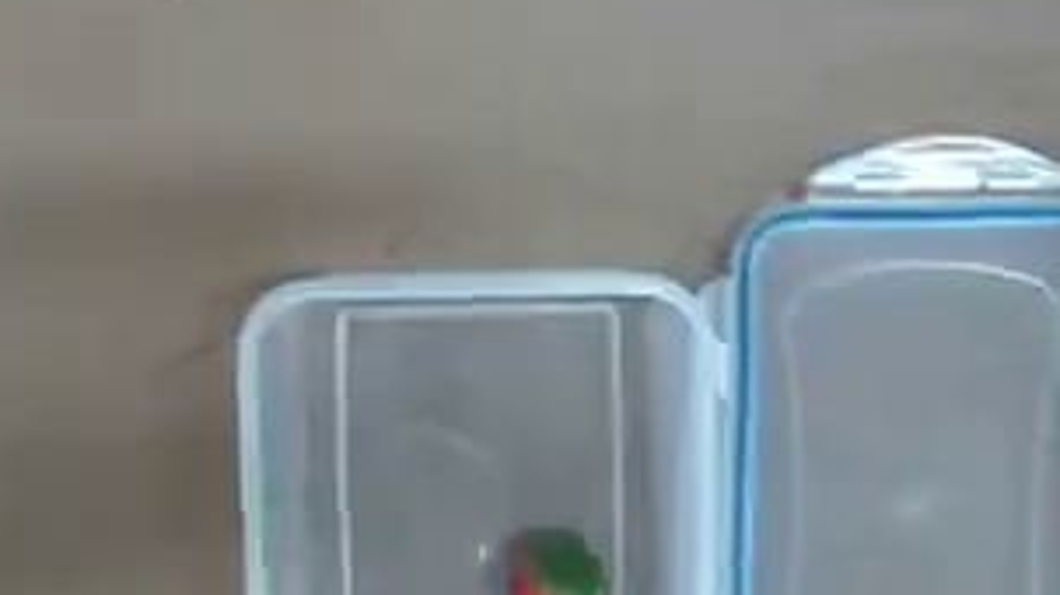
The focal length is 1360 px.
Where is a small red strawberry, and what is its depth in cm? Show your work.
Position in the image: (554, 579)
Endpoints: (509, 584), (606, 584)
Size in pixels = 606 − 509 = 97 px
True size ≈ 3.1 cm
Distance = focal length × true size ÷ size in pixels = 1360 × 3.1 ÷ 97 = 43.5 cm
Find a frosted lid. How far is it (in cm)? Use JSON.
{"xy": [935, 351], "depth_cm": 43.7}
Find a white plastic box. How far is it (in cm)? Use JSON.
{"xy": [883, 467], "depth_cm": 44.2}
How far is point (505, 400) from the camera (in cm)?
43.6
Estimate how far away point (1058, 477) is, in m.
0.443
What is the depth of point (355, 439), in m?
0.436
